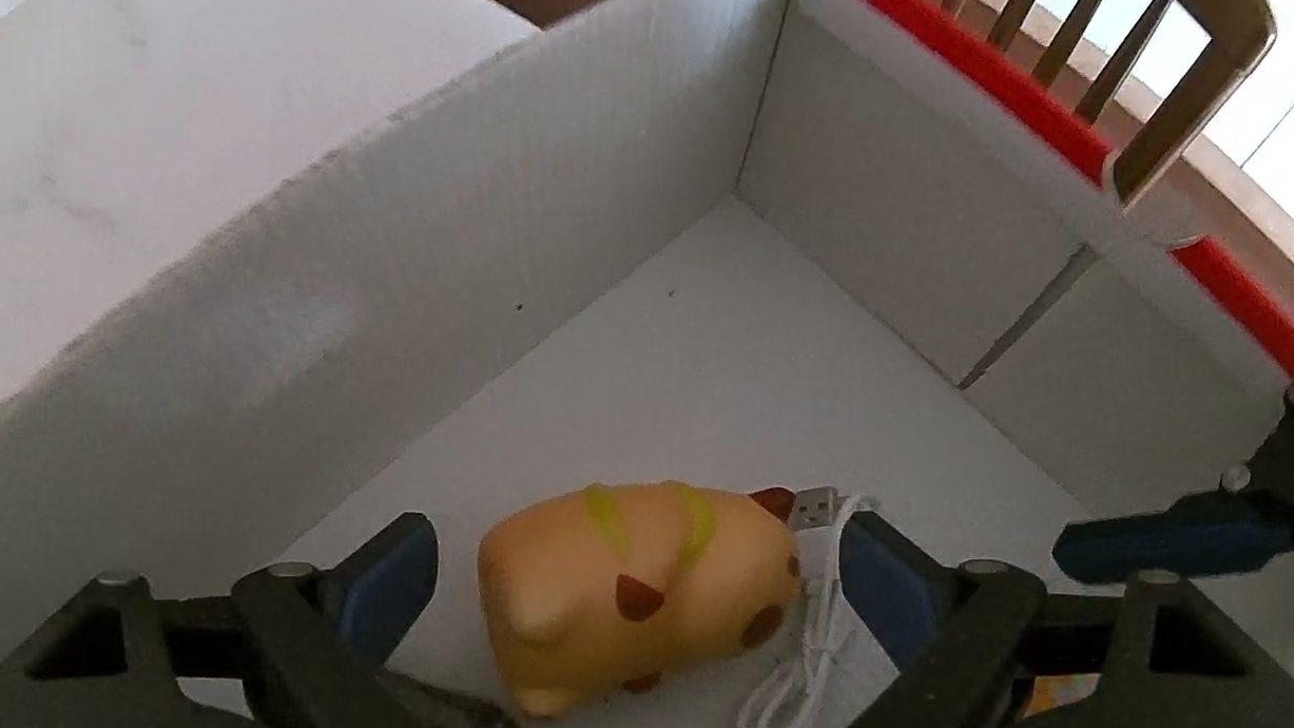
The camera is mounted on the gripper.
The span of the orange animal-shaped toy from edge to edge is 4.3 cm.
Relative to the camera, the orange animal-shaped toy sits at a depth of 15.3 cm.
